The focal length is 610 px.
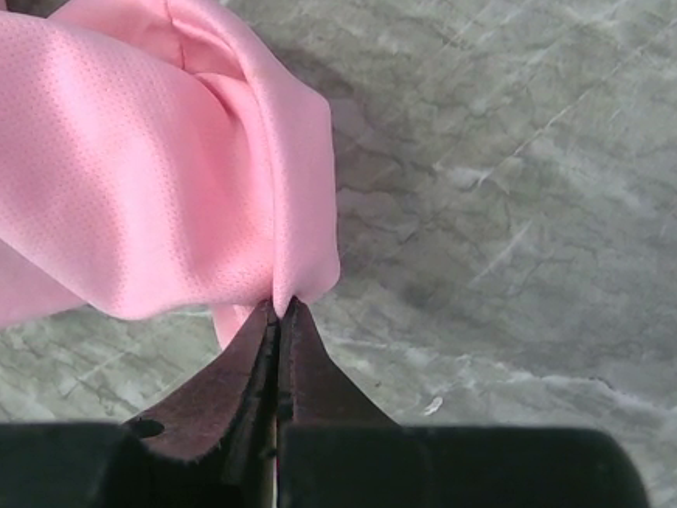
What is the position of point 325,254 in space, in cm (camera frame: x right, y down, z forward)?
(-0.3, 0.0, 15.4)

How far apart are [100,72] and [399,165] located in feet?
0.330

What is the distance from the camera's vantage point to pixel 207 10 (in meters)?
0.151

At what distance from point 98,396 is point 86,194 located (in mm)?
136

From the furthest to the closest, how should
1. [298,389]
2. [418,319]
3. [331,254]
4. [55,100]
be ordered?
[418,319] > [331,254] > [55,100] > [298,389]

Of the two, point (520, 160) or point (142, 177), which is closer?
point (142, 177)

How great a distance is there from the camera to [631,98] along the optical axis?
0.184 metres

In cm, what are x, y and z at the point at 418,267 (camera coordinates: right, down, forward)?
(2.7, 0.5, 21.0)

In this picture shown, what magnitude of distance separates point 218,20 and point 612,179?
0.415 ft

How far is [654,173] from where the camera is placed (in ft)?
0.619

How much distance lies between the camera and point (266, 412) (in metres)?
0.082

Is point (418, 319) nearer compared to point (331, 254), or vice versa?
point (331, 254)

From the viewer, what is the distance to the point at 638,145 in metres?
0.187

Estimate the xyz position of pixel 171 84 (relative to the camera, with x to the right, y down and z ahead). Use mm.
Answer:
(-40, -41, 143)

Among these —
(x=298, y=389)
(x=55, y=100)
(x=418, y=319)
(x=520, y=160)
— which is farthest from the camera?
(x=418, y=319)

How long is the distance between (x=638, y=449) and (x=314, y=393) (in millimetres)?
170

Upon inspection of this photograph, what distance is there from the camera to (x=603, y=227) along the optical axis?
196 mm

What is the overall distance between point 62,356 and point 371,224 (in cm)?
14.2

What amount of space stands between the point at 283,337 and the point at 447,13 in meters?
0.120

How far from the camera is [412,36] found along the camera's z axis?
0.620 ft

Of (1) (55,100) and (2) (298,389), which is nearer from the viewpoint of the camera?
(2) (298,389)

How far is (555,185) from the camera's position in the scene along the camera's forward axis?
0.195 m

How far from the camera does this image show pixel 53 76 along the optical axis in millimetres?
133
